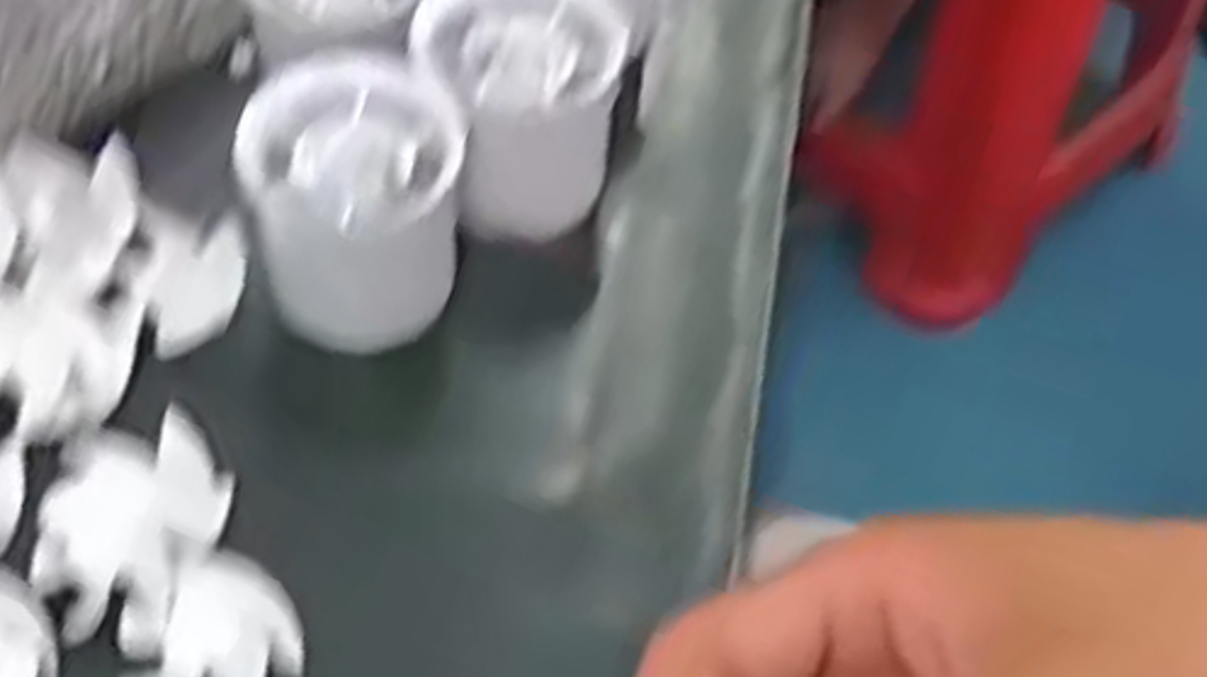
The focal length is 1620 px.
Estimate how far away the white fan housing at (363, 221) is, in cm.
43.5
